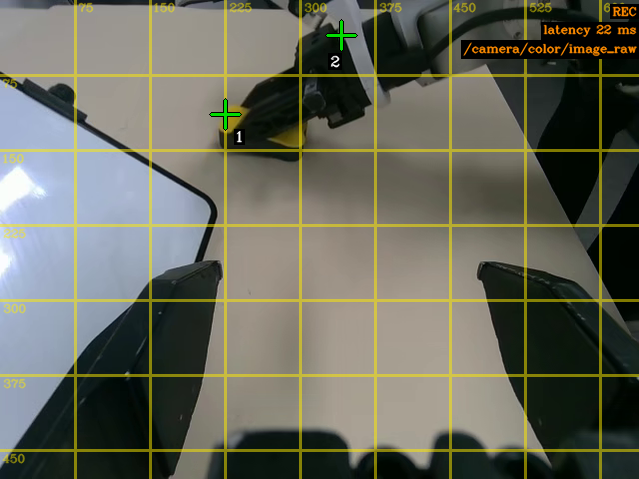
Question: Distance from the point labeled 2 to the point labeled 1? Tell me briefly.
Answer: Close to 4.3 inches.

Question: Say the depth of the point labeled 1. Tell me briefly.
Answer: Approximately 12.2 inches.

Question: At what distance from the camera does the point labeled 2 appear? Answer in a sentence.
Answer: I'd estimate 10.1 inches.

